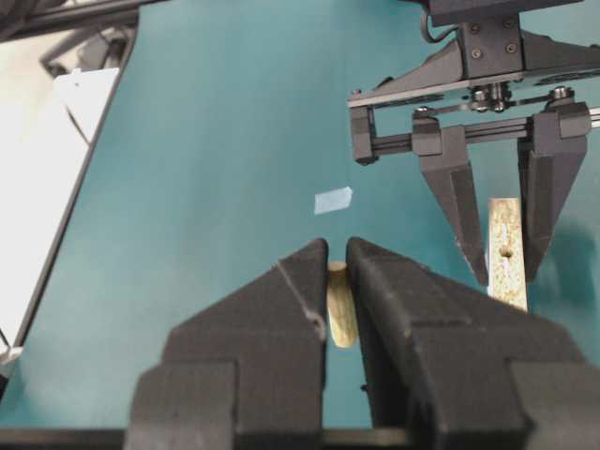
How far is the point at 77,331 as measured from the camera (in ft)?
1.328

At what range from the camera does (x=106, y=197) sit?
1.586ft

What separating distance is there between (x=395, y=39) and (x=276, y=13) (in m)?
0.136

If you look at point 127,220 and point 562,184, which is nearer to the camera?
point 562,184

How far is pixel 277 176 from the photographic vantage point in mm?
438

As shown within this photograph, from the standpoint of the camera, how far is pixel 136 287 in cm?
41.3

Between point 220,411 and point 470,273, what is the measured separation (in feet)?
0.961

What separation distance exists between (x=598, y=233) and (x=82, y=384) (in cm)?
31.4

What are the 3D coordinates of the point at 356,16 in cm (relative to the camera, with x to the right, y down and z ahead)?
(5.3, -19.0, 53.4)

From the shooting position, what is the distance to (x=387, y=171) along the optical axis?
0.409m

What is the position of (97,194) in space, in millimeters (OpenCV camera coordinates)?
(-159, -31, 489)

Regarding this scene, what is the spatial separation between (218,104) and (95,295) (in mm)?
193

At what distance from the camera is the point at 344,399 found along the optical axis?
1.043 ft

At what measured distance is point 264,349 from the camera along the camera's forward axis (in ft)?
0.263

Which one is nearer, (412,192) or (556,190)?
(556,190)

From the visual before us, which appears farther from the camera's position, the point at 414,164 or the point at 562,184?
the point at 414,164

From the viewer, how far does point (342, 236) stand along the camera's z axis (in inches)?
15.17

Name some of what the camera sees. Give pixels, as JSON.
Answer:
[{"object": "pale floor strip", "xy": [56, 141]}, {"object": "rod", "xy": [342, 310]}]
